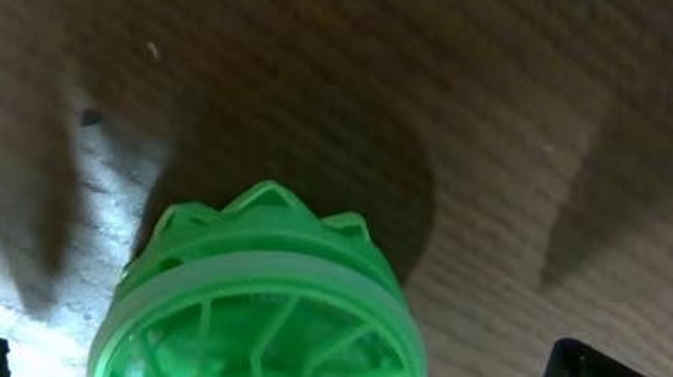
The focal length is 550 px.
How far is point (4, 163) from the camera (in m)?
0.09
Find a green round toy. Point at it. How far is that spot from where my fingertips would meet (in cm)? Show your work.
Where the fingertips would meet: at (264, 368), depth ≈ 9.5 cm
Green round toy: at (259, 359), depth ≈ 7.6 cm
Ahead = object depth - fingertip depth = 7.6 - 9.5 = -1.9 cm
Right of the fingertips ≈ -0.1 cm
Down from the fingertips ≈ -0.8 cm
Total distance = √(ahead² + right² + down²) = √((-1.9)² + (-0.1)² + (-0.8)²) = 2.1 cm
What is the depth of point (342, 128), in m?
0.09
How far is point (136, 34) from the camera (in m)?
0.08
